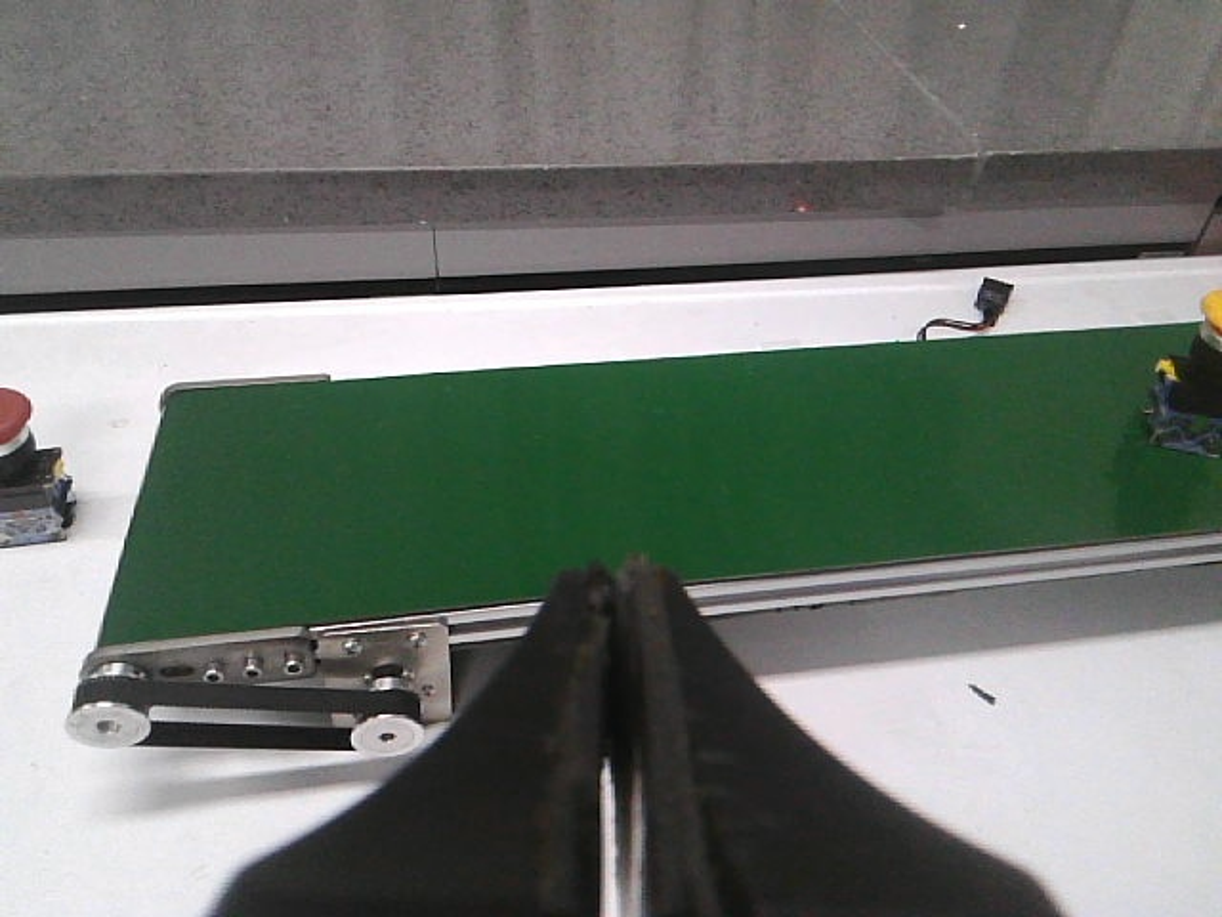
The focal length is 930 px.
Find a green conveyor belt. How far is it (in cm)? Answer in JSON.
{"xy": [319, 501], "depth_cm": 40.7}
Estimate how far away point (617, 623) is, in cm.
10.6
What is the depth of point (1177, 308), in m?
0.681
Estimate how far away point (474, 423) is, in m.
0.450
